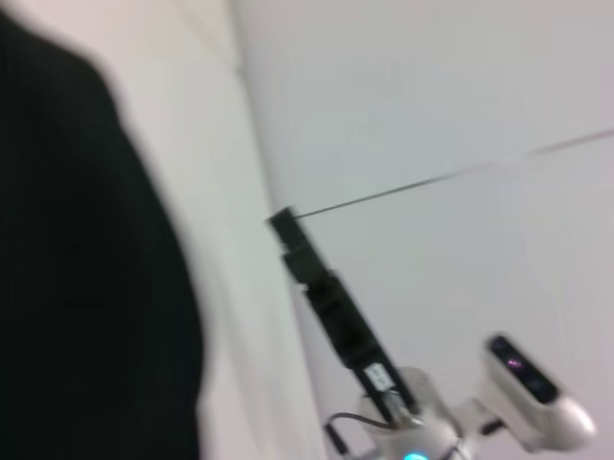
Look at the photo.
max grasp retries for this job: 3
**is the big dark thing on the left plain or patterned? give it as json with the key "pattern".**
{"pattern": "plain"}

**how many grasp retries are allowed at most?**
up to 3 grasp retries are allowed.

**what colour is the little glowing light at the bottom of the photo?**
it's a bright light blue.

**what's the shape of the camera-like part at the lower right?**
it's an elongated bar with rounded ends.

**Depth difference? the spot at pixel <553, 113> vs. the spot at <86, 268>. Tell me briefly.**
It's 39.5 centimetres farther away.

